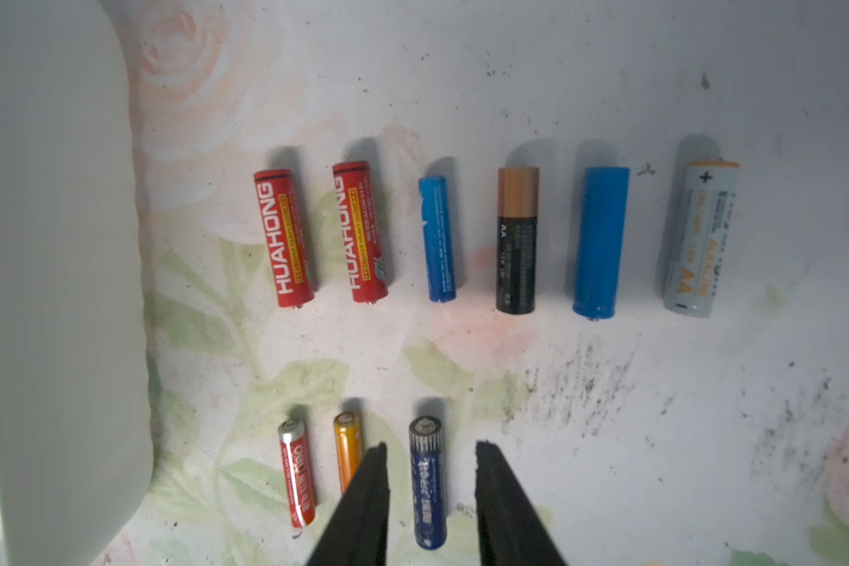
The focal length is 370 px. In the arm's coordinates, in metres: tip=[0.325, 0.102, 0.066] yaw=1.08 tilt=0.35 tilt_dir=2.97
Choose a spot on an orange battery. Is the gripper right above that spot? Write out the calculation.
Orange battery: pixel (347, 422)
Spot straight below the gripper: (436, 362)
Gap right in the image: about -0.036 m
Gap up in the image: about -0.022 m
Image right, in the arm's axes = (cos(yaw), sin(yaw)) = (cos(1.08), sin(1.08)) = (0.471, 0.882)
Image up, in the arm's axes = (-sin(yaw), cos(yaw)) = (-0.882, 0.471)
Move = gap right * image right + gap up * image up = -0.036 * (0.471, 0.882) + (-0.022) * (-0.882, 0.471) = (0.002, -0.042) m
Target = tip + move = (0.325, 0.102) + (0.002, -0.042) = (0.327, 0.060) m
Distance to move = sqrt(0.002^2 + (-0.042)^2) = 0.042 m
Lined up (within 0.02 m)? 0.042 >= 0.02, so no
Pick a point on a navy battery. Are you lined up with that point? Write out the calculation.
Navy battery: pixel (426, 431)
Spot straight below the gripper: (436, 362)
Gap right in the image: about -0.003 m
Gap up in the image: about -0.024 m
Image right, in the arm's axes = (cos(yaw), sin(yaw)) = (cos(1.08), sin(1.08)) = (0.471, 0.882)
Image up, in the arm's axes = (-sin(yaw), cos(yaw)) = (-0.882, 0.471)
Move = gap right * image right + gap up * image up = -0.003 * (0.471, 0.882) + (-0.024) * (-0.882, 0.471) = (0.020, -0.014) m
Target = tip + move = (0.325, 0.102) + (0.020, -0.014) = (0.345, 0.088) m
Distance to move = sqrt(0.020^2 + (-0.014)^2) = 0.024 m
Lined up (within 0.02 m)? 0.024 >= 0.02, so no
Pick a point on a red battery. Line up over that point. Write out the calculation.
Red battery: pixel (358, 217)
Spot straight below the gripper: (436, 362)
Gap right in the image: about -0.027 m
Gap up in the image: about 0.056 m
Image right, in the arm's axes = (cos(yaw), sin(yaw)) = (cos(1.08), sin(1.08)) = (0.471, 0.882)
Image up, in the arm's axes = (-sin(yaw), cos(yaw)) = (-0.882, 0.471)
Move = gap right * image right + gap up * image up = -0.027 * (0.471, 0.882) + 0.056 * (-0.882, 0.471) = (-0.062, 0.003) m
Target = tip + move = (0.325, 0.102) + (-0.062, 0.003) = (0.263, 0.105) m
Distance to move = sqrt((-0.062)^2 + 0.003^2) = 0.062 m
Lined up before moving (within 0.02 m)? 0.062 >= 0.02, so no
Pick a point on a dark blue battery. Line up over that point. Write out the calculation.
Dark blue battery: pixel (604, 179)
Spot straight below the gripper: (436, 362)
Gap right in the image: about 0.056 m
Gap up in the image: about 0.069 m
Image right, in the arm's axes = (cos(yaw), sin(yaw)) = (cos(1.08), sin(1.08)) = (0.471, 0.882)
Image up, in the arm's axes = (-sin(yaw), cos(yaw)) = (-0.882, 0.471)
Move = gap right * image right + gap up * image up = 0.056 * (0.471, 0.882) + 0.069 * (-0.882, 0.471) = (-0.034, 0.082) m
Target = tip + move = (0.325, 0.102) + (-0.034, 0.082) = (0.291, 0.184) m
Distance to move = sqrt((-0.034)^2 + 0.082^2) = 0.089 m
Lined up before moving (within 0.02 m)? 0.089 >= 0.02, so no
